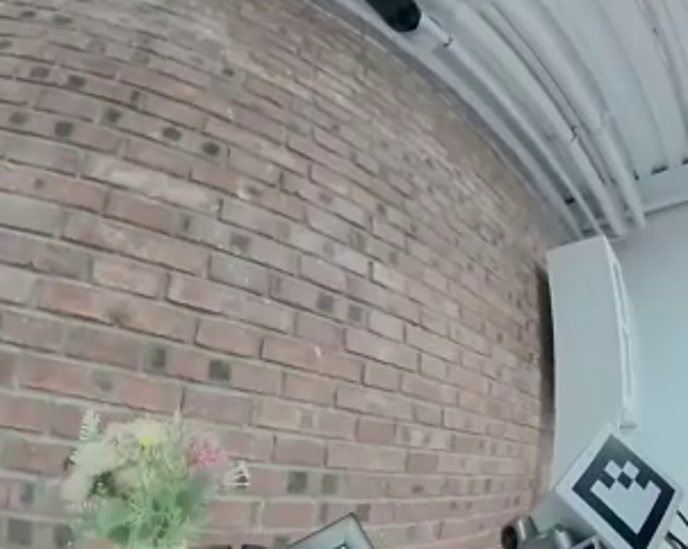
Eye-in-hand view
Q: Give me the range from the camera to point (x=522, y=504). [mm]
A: Its depth is about 1148 mm.
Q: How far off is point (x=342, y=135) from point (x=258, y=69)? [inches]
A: Looks like 10.6 in.
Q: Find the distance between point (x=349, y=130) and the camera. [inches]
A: Maybe 38.9 in.
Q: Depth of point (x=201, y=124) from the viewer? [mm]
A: I'd say 678 mm.
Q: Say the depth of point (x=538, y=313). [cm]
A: I'd estimate 155.2 cm.
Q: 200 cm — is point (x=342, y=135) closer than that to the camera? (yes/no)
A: Yes.
